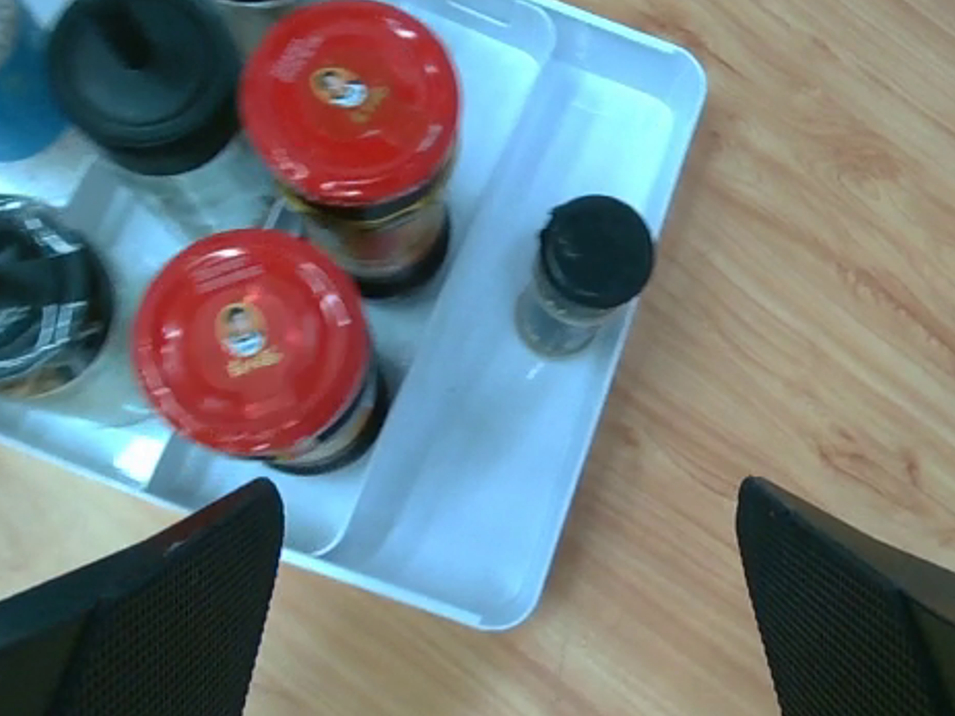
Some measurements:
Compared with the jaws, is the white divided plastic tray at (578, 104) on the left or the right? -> right
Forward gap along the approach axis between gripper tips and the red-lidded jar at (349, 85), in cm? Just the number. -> 14.3
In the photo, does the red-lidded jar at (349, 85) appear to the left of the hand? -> Yes.
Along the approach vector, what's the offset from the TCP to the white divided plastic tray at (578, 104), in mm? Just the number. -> 283
